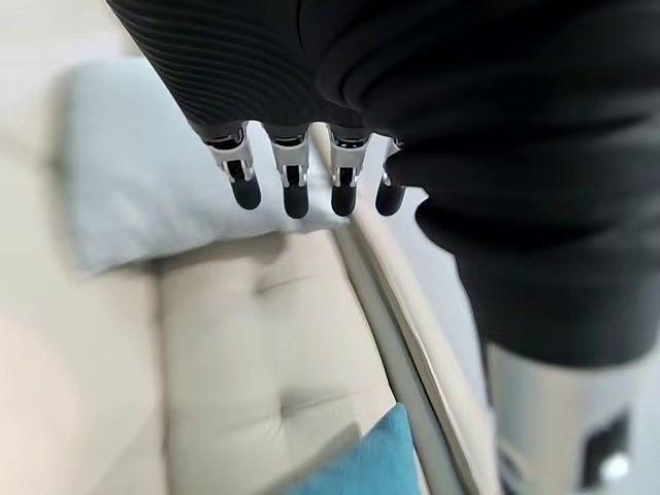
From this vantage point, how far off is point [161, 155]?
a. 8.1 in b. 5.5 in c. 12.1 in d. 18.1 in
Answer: d
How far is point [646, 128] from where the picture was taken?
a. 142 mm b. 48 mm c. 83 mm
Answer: b
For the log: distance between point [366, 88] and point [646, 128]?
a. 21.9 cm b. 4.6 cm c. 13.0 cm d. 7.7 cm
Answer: b
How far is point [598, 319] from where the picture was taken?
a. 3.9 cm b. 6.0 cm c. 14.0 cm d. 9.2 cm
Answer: b
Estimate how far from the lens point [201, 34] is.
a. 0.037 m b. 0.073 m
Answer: b
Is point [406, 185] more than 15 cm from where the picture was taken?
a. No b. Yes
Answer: a
